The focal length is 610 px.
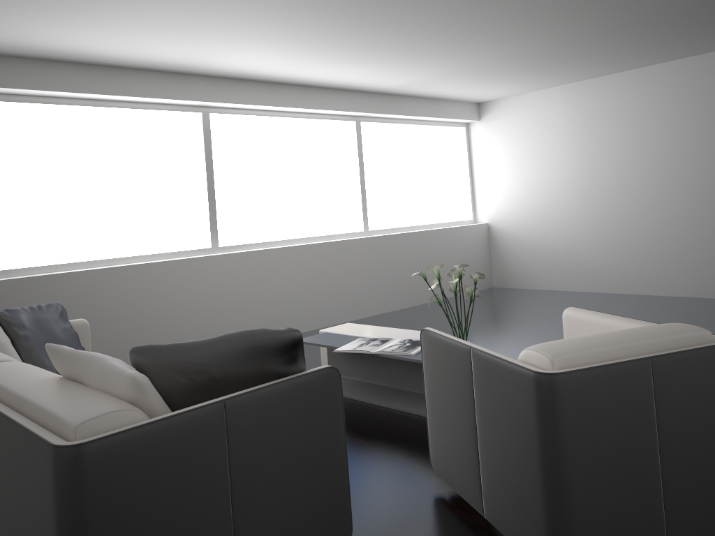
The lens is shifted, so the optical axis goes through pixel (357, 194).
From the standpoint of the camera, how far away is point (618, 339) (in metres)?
1.95

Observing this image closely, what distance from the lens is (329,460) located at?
2027mm

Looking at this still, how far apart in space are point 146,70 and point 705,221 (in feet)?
18.5

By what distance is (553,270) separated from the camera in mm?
7629

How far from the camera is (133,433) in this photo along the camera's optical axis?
158 cm

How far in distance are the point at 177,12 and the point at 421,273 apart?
7.35 ft

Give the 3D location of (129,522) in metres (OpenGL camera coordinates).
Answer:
(-0.58, -0.83, -1.55)

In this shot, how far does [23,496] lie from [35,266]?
11.4 feet

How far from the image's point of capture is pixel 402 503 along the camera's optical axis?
2440 millimetres

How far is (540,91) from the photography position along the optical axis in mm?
7658

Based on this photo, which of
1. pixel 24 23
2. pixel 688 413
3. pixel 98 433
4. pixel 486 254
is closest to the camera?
pixel 98 433

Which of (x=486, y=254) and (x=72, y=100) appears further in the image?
(x=486, y=254)

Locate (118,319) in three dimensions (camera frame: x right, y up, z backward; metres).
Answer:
(-1.92, -1.00, -4.93)

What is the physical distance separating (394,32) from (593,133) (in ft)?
11.7

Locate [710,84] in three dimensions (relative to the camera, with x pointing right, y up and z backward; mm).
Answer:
(3580, 1118, -6236)

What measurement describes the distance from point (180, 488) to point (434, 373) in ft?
3.79

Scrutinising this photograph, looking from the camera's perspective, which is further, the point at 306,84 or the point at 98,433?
the point at 306,84

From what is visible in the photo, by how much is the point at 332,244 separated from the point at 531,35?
9.41ft

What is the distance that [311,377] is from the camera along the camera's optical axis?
2008 mm

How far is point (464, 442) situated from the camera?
2.27m

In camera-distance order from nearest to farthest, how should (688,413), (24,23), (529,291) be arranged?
1. (688,413)
2. (24,23)
3. (529,291)

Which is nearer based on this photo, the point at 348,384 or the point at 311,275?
the point at 348,384

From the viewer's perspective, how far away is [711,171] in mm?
6264
